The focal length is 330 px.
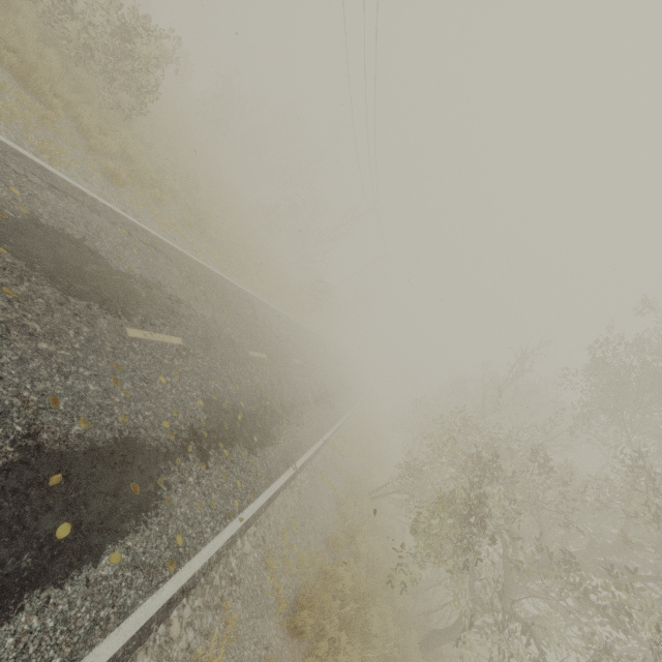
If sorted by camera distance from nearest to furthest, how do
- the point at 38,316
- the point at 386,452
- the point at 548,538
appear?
the point at 38,316
the point at 548,538
the point at 386,452

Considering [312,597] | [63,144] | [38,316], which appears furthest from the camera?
[63,144]

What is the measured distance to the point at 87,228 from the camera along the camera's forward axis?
6121mm

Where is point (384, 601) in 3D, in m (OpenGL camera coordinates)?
(1.56, -7.92, -9.69)

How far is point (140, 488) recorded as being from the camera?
13.8ft

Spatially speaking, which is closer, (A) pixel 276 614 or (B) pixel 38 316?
(B) pixel 38 316

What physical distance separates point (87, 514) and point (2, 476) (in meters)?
0.89

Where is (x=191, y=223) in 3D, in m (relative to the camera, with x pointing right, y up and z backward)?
(-5.14, 3.95, -12.23)

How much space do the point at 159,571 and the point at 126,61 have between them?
13.3 metres

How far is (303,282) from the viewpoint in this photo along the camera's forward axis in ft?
96.3

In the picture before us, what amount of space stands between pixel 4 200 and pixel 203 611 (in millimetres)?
6261

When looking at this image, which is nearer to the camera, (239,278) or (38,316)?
(38,316)

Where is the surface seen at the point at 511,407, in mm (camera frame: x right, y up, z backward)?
(14042, -5914, -25750)

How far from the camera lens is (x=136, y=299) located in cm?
625

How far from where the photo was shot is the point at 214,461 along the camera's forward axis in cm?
593

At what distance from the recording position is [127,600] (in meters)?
3.43

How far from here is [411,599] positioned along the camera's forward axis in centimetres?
1206

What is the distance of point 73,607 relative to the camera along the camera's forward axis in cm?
297

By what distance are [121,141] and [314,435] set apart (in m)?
11.6

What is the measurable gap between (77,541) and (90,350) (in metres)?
2.39

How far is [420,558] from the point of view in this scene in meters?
10.2

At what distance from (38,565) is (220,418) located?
3.97 metres

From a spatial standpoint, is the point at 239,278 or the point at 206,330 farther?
the point at 239,278
